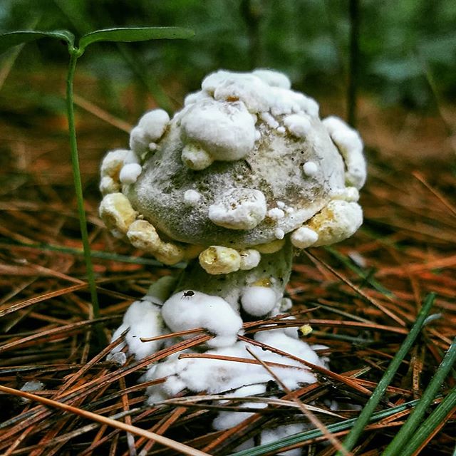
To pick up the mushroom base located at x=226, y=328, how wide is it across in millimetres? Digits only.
45

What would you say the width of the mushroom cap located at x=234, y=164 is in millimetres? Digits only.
57

